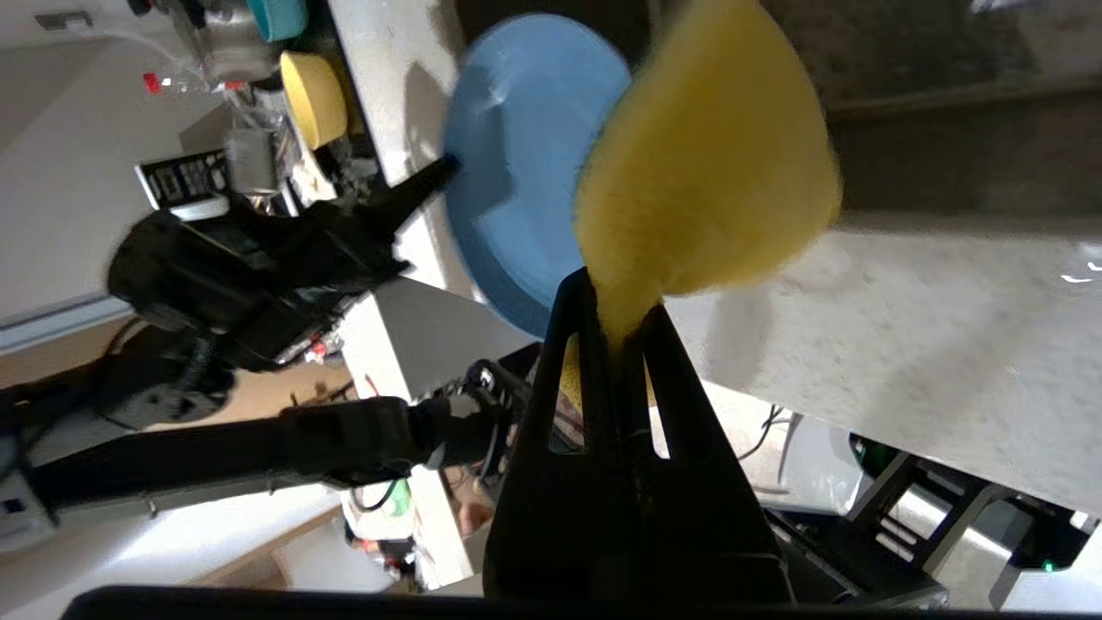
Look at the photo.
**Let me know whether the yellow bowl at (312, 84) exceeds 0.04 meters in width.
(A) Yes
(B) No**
(A)

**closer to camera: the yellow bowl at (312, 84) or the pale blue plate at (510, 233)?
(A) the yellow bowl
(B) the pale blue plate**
(B)

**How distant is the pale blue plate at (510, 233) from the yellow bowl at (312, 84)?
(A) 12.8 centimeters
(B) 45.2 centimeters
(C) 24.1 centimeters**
(B)

